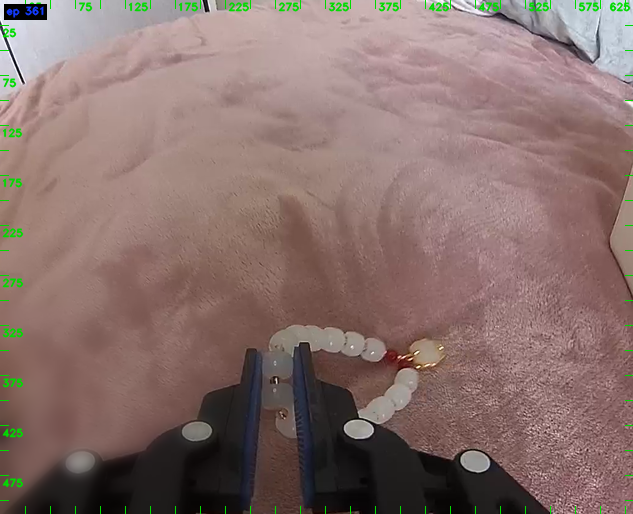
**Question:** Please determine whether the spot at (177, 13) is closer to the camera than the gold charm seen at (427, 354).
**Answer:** no

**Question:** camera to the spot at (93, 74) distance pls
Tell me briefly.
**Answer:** Somewhere near 421 millimetres.

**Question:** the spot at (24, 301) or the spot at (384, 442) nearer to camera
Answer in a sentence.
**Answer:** I'd say the spot at (384, 442).

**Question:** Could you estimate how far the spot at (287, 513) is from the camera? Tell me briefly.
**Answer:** Maybe 112 millimetres.

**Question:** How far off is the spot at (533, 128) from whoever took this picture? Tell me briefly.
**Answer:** Roughly 310 millimetres from the viewpoint.

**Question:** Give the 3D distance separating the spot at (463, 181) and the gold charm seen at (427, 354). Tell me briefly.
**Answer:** Estimated: 141 millimetres.

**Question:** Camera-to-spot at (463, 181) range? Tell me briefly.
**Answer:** Close to 247 millimetres.

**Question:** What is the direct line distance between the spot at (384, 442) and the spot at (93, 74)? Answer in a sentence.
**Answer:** The distance is about 563 millimetres.

